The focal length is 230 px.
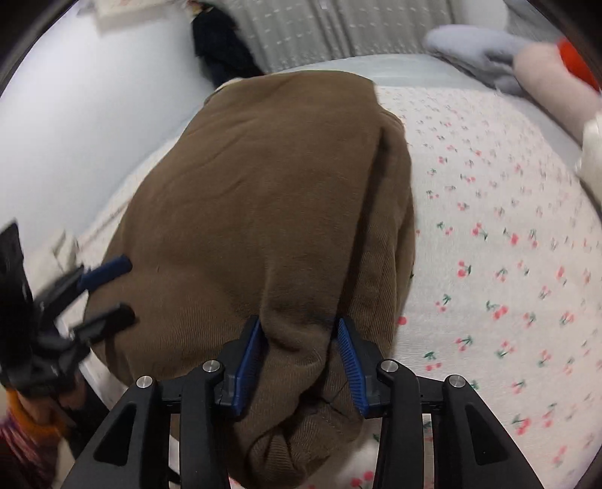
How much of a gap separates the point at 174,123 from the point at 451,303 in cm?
222.7

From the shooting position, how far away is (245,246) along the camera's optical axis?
112 millimetres

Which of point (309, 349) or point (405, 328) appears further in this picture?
point (405, 328)

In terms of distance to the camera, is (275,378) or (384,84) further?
(384,84)

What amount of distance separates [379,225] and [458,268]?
68 millimetres

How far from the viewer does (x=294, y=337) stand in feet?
0.30

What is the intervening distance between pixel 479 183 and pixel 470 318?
13.8 centimetres

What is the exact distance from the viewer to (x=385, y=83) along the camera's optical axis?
0.41m

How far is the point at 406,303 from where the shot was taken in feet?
0.43

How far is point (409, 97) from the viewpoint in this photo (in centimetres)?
32.4

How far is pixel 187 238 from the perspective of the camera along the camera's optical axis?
0.13 m

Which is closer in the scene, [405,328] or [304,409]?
[304,409]

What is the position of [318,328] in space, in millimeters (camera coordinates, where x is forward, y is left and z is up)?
(97, -7, -29)

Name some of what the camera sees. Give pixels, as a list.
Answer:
- curtain (320,33)

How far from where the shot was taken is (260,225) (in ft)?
0.36

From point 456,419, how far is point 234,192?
0.477 ft

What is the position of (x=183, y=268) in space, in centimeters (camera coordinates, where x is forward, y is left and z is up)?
(12.5, 7.1, -0.4)

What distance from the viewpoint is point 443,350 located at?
0.10m
